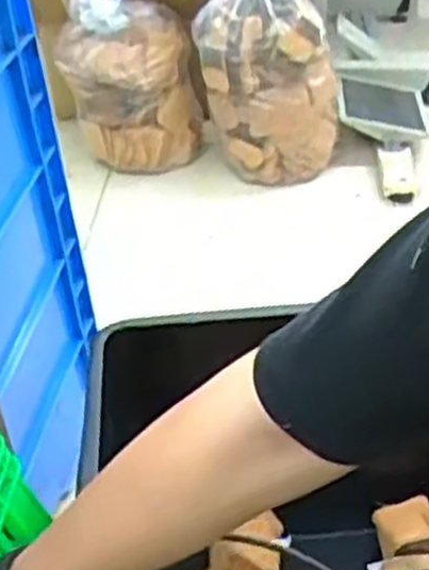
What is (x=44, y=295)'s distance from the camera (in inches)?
42.50

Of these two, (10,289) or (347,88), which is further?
(347,88)

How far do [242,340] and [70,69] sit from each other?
1240 mm

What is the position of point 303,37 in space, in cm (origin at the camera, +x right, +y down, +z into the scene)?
(18.4, -50.1, 173.8)

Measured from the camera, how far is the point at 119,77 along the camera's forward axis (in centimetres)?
183.7

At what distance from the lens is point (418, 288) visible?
0.299 meters

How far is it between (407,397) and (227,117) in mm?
1499

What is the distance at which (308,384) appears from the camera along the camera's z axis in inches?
13.29

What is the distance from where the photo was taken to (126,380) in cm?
84.0

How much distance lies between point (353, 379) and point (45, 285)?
31.26 inches

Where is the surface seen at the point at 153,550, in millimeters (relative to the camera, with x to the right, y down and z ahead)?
(-30, 132, 408)

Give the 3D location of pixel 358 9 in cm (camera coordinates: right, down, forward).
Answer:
(43.0, -81.9, 254.2)

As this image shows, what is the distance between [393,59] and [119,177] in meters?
0.859

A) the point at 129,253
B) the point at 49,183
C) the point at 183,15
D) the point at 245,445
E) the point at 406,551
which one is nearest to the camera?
the point at 245,445

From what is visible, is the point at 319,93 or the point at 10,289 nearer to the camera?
the point at 10,289

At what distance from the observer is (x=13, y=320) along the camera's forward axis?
1.051 m

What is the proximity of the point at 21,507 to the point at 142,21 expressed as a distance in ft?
4.398

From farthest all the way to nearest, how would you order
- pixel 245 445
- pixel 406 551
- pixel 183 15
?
pixel 183 15, pixel 406 551, pixel 245 445

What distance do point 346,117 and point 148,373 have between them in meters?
1.186

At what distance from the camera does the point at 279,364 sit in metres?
0.349

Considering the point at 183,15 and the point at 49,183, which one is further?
the point at 183,15

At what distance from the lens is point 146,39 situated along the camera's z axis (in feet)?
6.178

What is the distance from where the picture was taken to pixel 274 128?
5.848 ft
